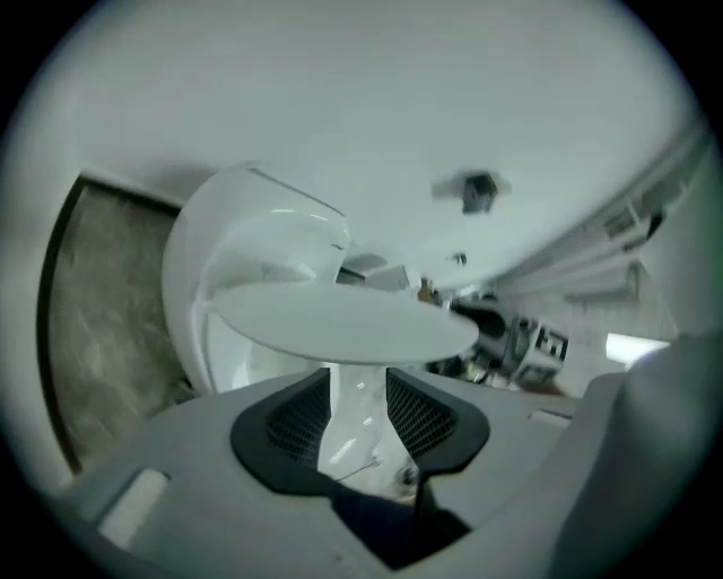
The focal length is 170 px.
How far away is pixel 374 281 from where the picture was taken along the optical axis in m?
1.215

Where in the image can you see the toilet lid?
[338, 322]

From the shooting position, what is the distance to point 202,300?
211mm

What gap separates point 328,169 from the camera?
1.568 ft

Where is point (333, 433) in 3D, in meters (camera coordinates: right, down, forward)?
(-0.167, 0.932, 0.892)

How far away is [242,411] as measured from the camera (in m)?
0.056

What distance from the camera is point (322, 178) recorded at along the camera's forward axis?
511 mm

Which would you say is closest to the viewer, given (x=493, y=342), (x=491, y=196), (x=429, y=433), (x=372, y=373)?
(x=429, y=433)

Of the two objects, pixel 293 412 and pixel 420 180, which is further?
pixel 420 180

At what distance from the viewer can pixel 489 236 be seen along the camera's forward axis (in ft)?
3.840

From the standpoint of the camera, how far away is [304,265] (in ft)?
1.462

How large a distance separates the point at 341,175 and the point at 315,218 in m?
0.332

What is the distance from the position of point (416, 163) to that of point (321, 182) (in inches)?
13.11

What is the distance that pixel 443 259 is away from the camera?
1.595 meters

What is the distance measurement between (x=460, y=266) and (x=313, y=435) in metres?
2.229

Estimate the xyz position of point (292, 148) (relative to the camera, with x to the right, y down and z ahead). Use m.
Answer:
(-0.189, -0.388, 0.378)

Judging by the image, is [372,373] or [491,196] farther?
[372,373]

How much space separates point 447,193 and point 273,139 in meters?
0.705
